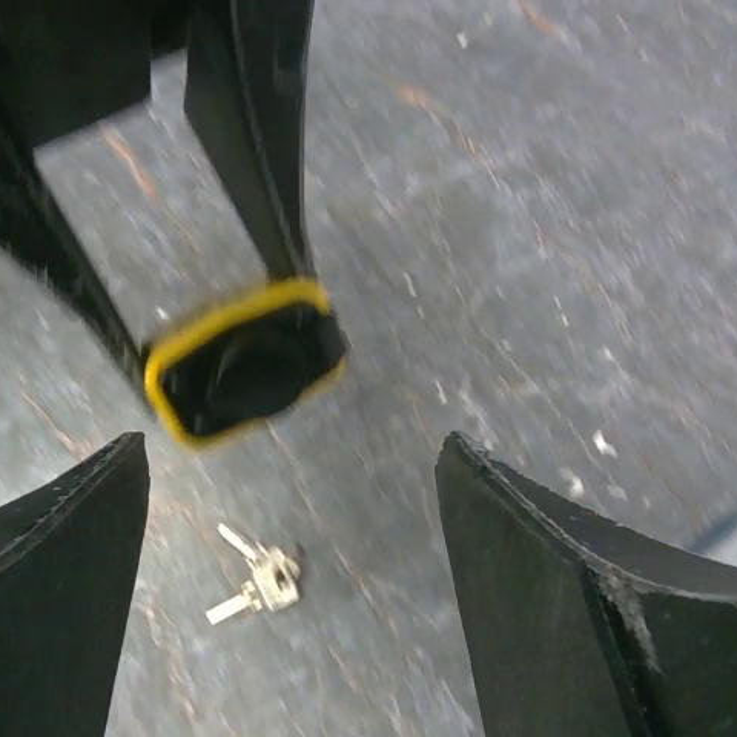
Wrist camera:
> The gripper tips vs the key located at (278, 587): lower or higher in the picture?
Higher
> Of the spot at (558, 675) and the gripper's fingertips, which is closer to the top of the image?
The gripper's fingertips
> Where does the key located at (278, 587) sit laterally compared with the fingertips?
0.7 centimetres to the left
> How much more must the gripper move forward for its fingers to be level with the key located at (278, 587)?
Roughly 2.8 centimetres
